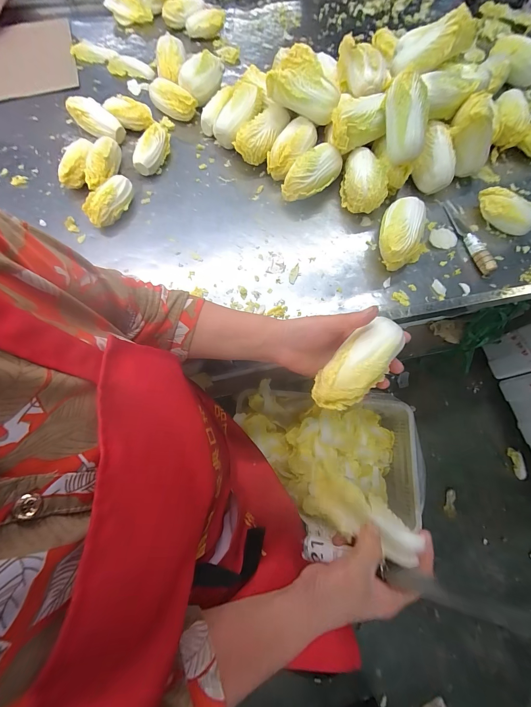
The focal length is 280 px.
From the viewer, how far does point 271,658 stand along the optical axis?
9.45 inches

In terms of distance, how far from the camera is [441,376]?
4.361 ft

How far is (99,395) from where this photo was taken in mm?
193

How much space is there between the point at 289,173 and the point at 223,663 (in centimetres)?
70.7

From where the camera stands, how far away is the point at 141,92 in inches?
26.61

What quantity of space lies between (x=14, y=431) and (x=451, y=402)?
152.3 cm

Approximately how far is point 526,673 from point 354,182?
1.609 m

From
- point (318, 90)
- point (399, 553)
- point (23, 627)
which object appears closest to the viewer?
point (23, 627)

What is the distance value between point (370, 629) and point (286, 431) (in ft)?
2.887

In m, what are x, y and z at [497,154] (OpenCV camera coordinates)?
(0.540, -0.465, 0.655)

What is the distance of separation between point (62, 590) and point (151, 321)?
23.6 cm

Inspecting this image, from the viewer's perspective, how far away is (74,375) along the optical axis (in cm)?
18.6

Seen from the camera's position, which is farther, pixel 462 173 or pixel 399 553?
pixel 462 173

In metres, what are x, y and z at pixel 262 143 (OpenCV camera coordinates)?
(-0.006, -0.434, 0.580)

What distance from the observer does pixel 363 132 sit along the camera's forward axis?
540 mm

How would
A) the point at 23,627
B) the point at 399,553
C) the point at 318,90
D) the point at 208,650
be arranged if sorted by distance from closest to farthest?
the point at 23,627
the point at 208,650
the point at 399,553
the point at 318,90

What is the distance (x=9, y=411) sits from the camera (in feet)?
0.515

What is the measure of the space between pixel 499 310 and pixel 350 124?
0.823 m

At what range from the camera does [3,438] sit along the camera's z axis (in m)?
0.151

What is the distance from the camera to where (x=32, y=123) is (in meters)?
0.646

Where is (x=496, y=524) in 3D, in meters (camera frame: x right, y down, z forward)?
(0.941, 0.696, 1.144)

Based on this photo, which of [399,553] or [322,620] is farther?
[399,553]

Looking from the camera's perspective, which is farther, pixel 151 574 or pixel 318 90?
pixel 318 90
